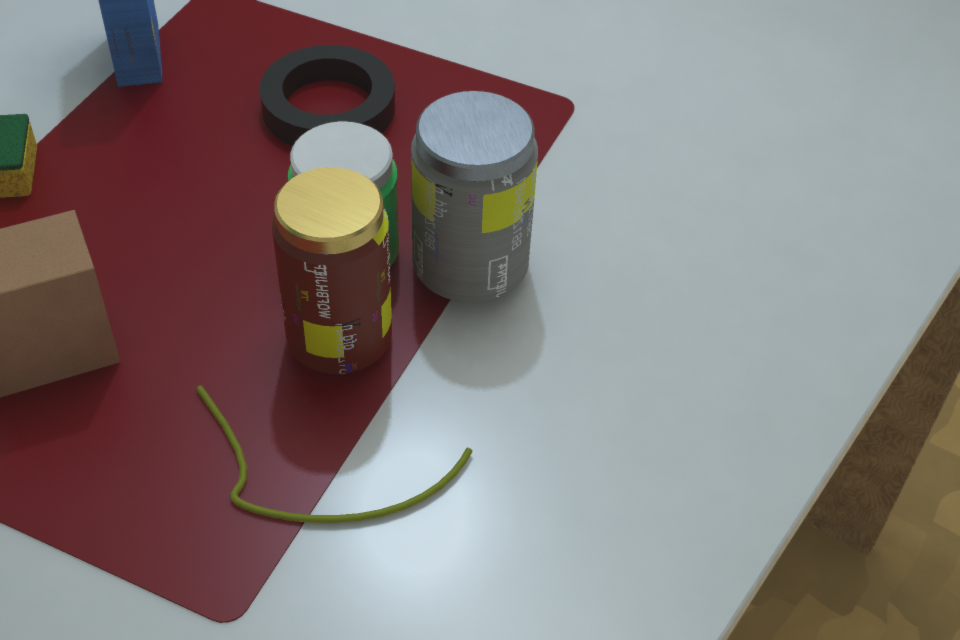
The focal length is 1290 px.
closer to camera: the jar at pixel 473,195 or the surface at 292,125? the jar at pixel 473,195
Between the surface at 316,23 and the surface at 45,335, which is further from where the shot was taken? the surface at 316,23
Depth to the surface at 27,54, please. 115.0 cm
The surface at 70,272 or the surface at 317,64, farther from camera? the surface at 317,64
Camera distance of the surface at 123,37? 108.4 cm
